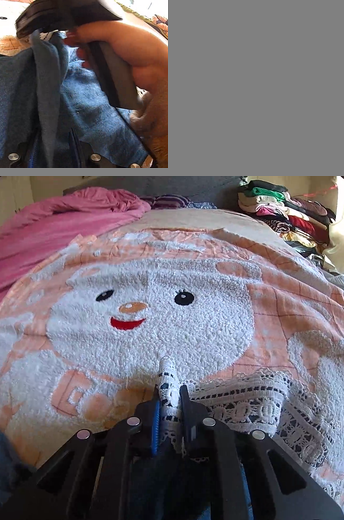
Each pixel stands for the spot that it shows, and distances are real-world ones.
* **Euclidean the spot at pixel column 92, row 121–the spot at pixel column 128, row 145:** 2.5 in
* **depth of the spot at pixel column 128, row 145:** 6.3 in
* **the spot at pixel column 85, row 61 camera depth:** 6.1 in
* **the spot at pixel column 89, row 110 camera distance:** 6.3 in
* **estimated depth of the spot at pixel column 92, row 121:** 6.0 in
